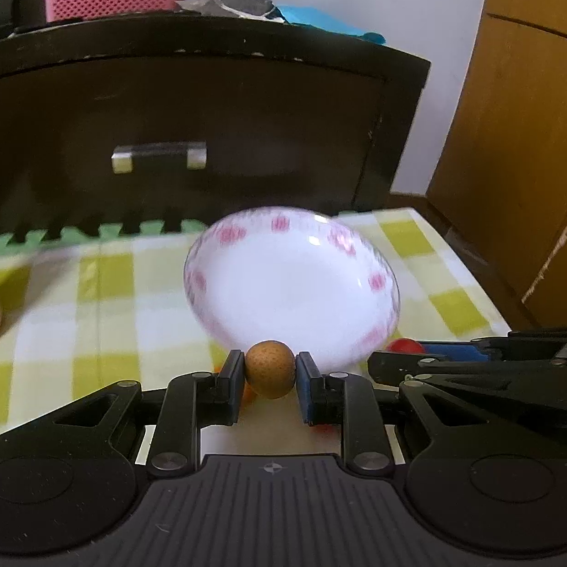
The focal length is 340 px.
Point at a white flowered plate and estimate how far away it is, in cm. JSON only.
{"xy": [294, 278], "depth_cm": 32.0}
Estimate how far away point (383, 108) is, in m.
0.325
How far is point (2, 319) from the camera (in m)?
0.238
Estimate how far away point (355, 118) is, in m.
0.330
